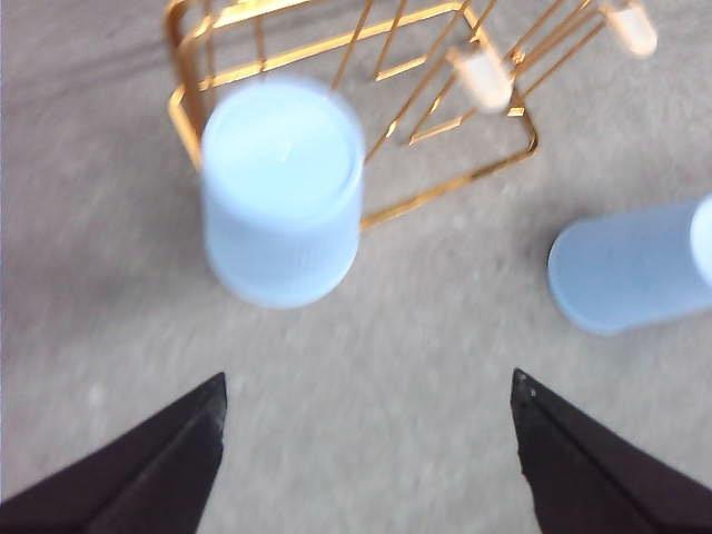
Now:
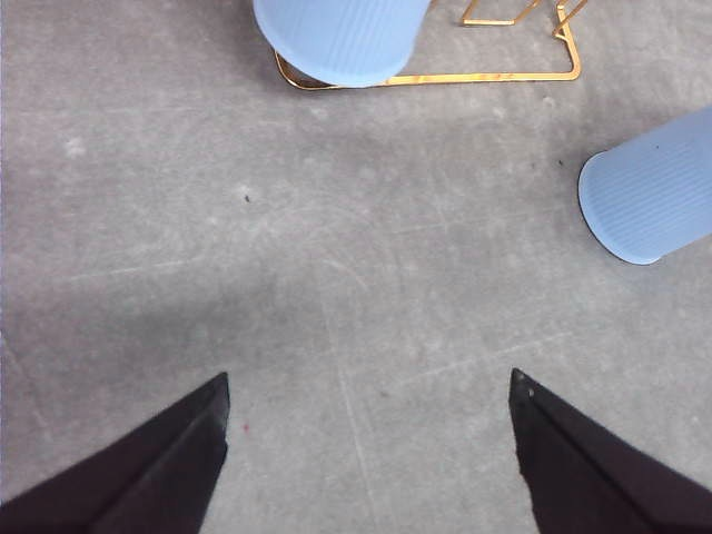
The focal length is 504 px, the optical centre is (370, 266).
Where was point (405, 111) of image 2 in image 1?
[367, 255]
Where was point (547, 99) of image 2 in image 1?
[506, 188]
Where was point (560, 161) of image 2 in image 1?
[526, 251]
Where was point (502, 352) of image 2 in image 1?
[488, 458]
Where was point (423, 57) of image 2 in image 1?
[375, 193]
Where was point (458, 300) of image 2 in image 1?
[443, 423]
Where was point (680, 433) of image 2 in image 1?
hidden
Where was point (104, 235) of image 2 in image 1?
hidden
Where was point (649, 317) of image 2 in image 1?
[630, 382]
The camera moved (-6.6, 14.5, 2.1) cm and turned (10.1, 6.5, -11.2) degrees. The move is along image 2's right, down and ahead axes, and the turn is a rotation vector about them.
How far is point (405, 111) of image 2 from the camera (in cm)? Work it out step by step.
Same point in image 1: (367, 255)
Lens distortion: small
Without the rotation = (367, 255) rotated by (-10.1, -6.5, 11.2) degrees = (303, 338)
Disparity in y = 338 - 111 = 227 px
Pixels from centre = 338 - 266 = 72 px
Depth = (focal length * move down - pixels from centre * move ahead) / disparity = (504 * 14.5 - 72 * 2.1) / 227 = (7308 - 151.2) / 227 = 7156.8 / 227 = 31.5 cm
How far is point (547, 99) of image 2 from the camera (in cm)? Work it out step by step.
Same point in image 1: (506, 188)
Lens distortion: small
Without the rotation = (506, 188) rotated by (-10.1, -6.5, 11.2) degrees = (449, 299)
Disparity in y = 299 - 99 = 200 px
Pixels from centre = 299 - 266 = 33 px
Depth = (focal length * move down - pixels from centre * move ahead) / disparity = (504 * 14.5 - 33 * 2.1) / 200 = (7308 - 69.3) / 200 = 7238.7 / 200 = 36.2 cm
